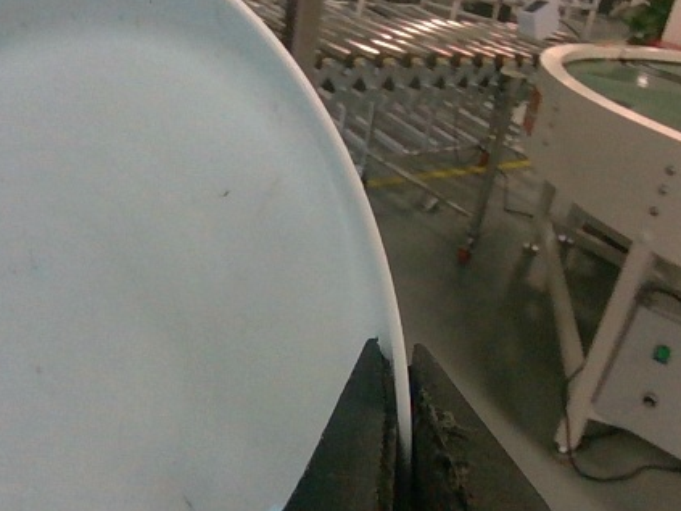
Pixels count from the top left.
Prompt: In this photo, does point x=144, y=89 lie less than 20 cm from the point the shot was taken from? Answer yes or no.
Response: yes

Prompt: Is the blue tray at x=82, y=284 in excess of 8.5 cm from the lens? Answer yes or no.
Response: yes

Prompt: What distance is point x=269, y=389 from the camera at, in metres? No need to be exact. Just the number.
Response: 0.11

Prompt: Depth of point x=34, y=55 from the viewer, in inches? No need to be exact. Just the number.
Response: 5

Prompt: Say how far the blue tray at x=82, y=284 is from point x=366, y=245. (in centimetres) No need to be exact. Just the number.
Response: 7

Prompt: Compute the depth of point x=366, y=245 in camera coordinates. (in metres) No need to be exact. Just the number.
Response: 0.10

